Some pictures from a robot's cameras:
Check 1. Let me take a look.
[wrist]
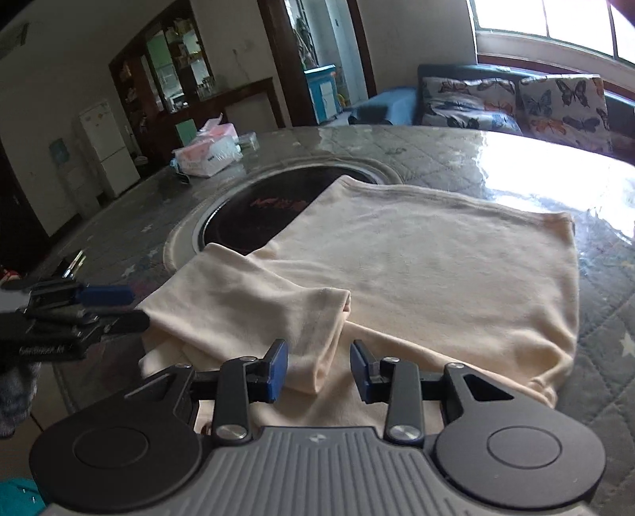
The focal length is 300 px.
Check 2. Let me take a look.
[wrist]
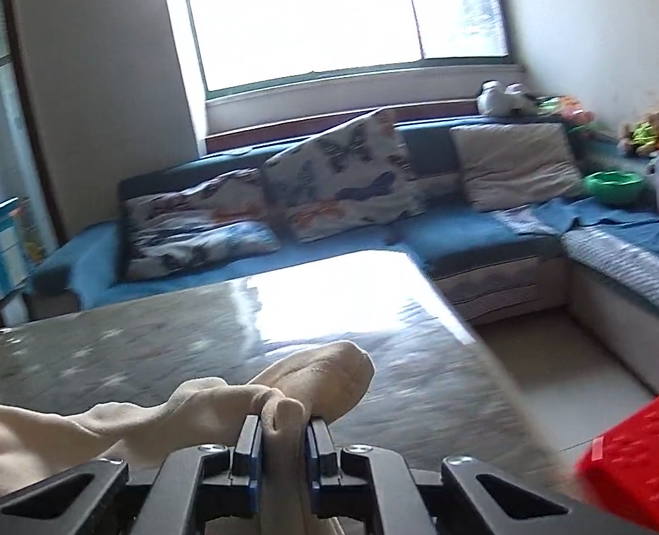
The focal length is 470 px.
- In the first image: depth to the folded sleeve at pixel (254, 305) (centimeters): 21
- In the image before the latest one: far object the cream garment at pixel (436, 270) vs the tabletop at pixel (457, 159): tabletop
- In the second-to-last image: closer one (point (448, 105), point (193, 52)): point (448, 105)
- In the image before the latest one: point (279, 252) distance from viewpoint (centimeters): 28
